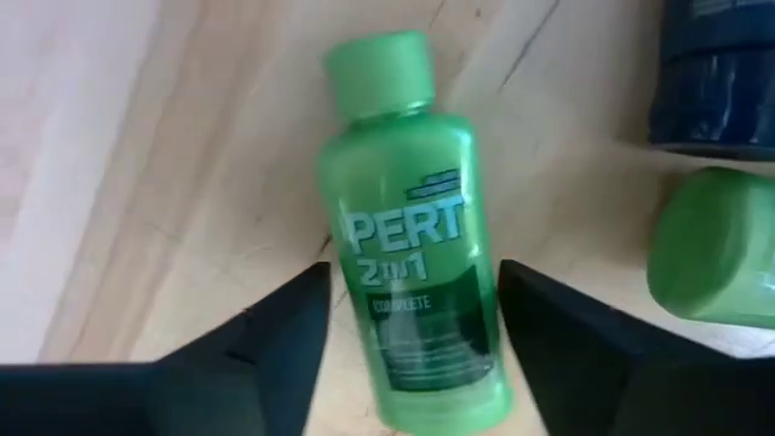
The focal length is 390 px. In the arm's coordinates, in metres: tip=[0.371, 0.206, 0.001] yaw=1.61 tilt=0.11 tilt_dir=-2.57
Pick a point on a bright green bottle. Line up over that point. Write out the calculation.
Bright green bottle: at (411, 230)
Going straight down, the gripper lands at: (426, 286)
Error right in the picture ~ -0.004 m
Error up in the picture ~ 0.021 m
Picture right, in the arm's axes = (cos(yaw), sin(yaw)) = (cos(1.61), sin(1.61)) = (-0.039, 0.999)
Picture up, in the arm's axes = (-sin(yaw), cos(yaw)) = (-0.999, -0.039)
Move = error right * picture right + error up * picture up = -0.004 * (-0.039, 0.999) + 0.021 * (-0.999, -0.039) = (-0.021, -0.005) m
Goal = tip + move = (0.371, 0.206) + (-0.021, -0.005) = (0.350, 0.201) m
Distance to move = sqrt((-0.021)**2 + (-0.005)**2) = 0.022 m
Already lined up (within 0.02 m)? 0.022 >= 0.02, so no
